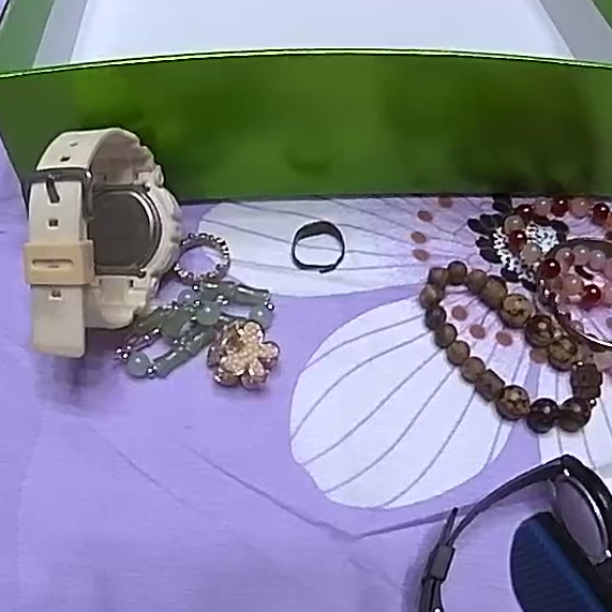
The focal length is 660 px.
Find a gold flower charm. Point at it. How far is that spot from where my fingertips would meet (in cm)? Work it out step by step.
Where the fingertips would meet: at (235, 500), depth ≈ 13.1 cm
Gold flower charm: at (239, 358), depth ≈ 21.6 cm
Forward = object depth - fingertip depth = 21.6 - 13.1 = 8.5 cm
Right of the fingertips ≈ 0.1 cm
Down from the fingertips ≈ -2.5 cm
Distance = sqrt(forward^2 + right^2 + down^2) = sqrt(8.5^2 + 0.1^2 + (-2.5)^2) = 8.9 cm
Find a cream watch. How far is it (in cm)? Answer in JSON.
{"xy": [120, 266], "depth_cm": 23.2}
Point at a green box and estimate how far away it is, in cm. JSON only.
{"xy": [299, 24], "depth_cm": 32.1}
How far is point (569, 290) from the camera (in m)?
0.23
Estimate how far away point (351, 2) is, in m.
0.33
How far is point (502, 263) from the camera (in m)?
0.24
